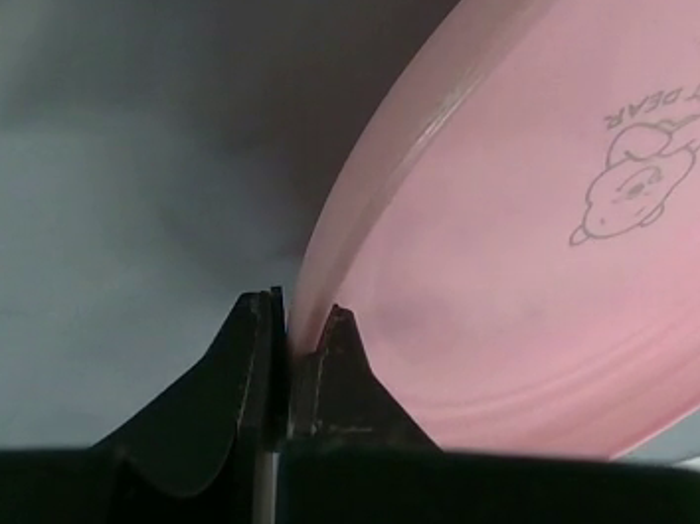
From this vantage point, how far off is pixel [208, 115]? I'd estimate 15.9 cm.
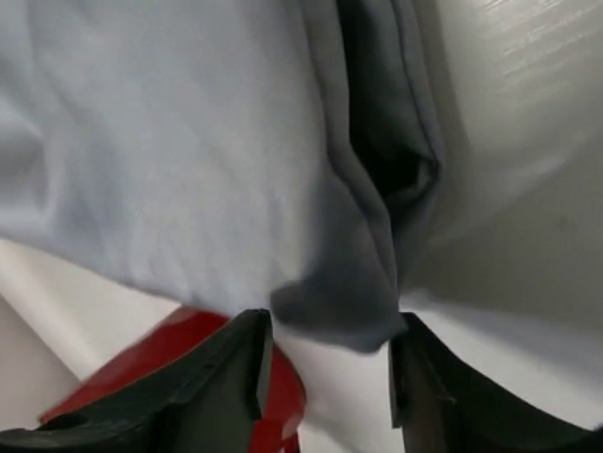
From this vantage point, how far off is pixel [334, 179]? I'd estimate 11.9 cm.
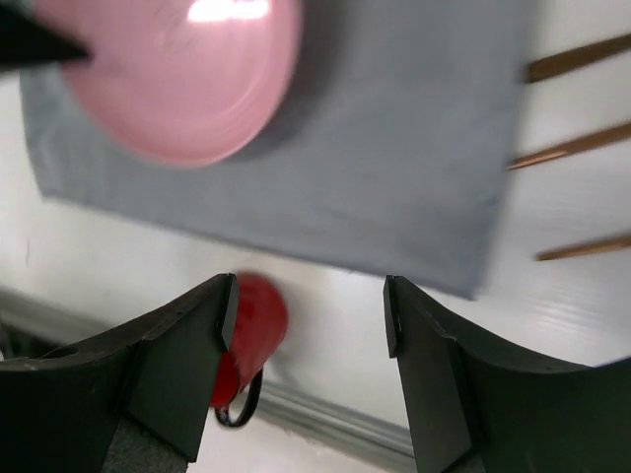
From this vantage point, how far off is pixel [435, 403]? I'd estimate 8.9 cm.
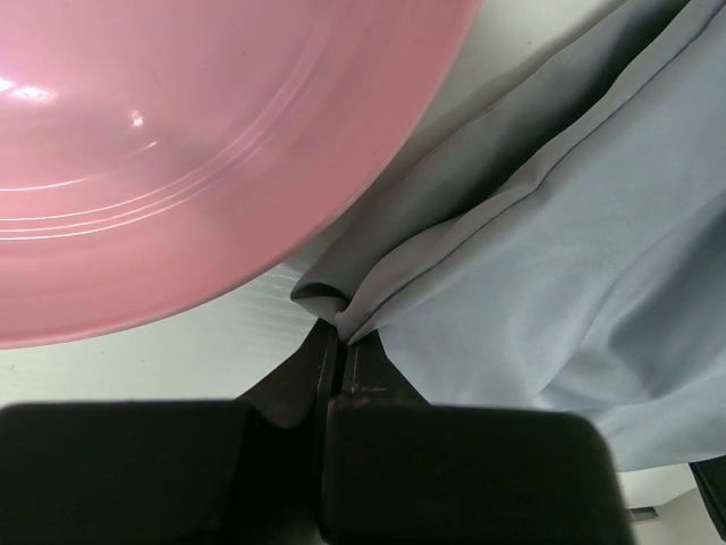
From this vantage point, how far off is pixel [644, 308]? I'd estimate 23.3 cm.
